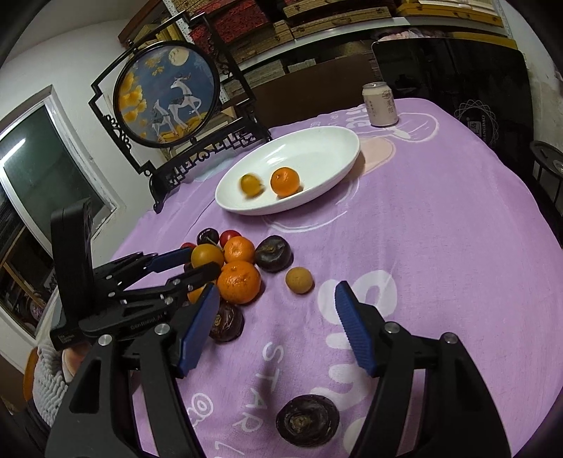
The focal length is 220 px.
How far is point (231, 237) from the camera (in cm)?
26.3
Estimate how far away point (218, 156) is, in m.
0.59
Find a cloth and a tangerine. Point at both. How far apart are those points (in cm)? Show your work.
Cloth: pixel (436, 236), depth ~ 16.4 cm
Tangerine: pixel (239, 282), depth ~ 19.7 cm
Offset across the image ~ 19.1 cm
Depth offset = 19.7 - 16.4 = 3.3 cm
Distance = sqrt(offset across the image**2 + depth offset**2) = sqrt(19.1**2 + 3.3**2) = 19.4 cm
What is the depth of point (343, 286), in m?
0.11
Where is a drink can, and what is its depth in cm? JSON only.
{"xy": [378, 96], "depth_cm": 32.9}
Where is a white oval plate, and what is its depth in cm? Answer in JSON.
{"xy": [323, 153], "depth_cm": 36.7}
